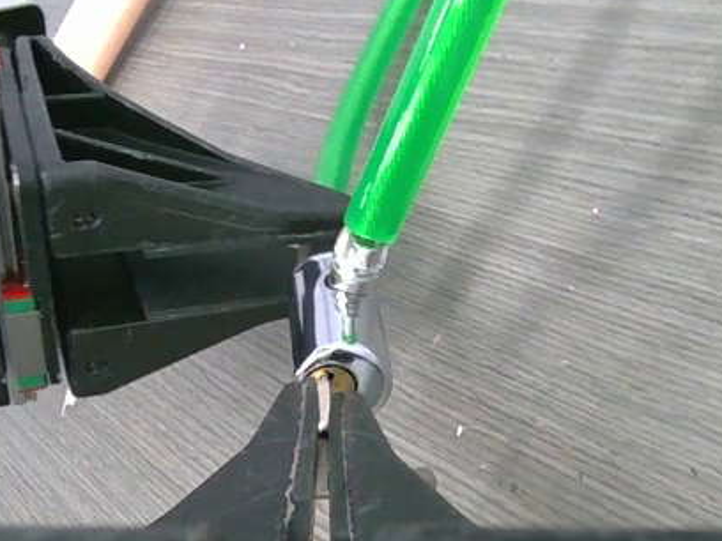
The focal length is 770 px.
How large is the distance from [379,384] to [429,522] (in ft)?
0.25

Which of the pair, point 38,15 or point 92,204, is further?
point 38,15

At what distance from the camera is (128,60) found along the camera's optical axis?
0.45 m

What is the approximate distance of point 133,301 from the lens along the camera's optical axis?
0.19 meters

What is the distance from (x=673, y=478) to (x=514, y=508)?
42mm

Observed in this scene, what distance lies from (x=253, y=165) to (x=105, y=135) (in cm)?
4.3

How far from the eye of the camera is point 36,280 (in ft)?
0.56

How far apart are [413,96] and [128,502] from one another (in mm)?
213

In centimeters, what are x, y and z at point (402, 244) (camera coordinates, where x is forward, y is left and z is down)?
(27.2, -1.4, -0.9)

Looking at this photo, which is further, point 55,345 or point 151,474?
point 151,474

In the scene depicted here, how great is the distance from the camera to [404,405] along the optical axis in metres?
0.24

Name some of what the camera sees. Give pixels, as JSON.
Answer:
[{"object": "thin key", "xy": [324, 405]}]

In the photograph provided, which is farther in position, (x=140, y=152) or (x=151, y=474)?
(x=151, y=474)

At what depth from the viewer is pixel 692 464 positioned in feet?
0.62

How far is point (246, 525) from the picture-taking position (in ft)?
0.27

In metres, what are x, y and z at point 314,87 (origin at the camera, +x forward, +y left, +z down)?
(0.340, 0.021, -0.079)

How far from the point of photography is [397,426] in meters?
0.24

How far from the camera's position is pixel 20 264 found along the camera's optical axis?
0.17m
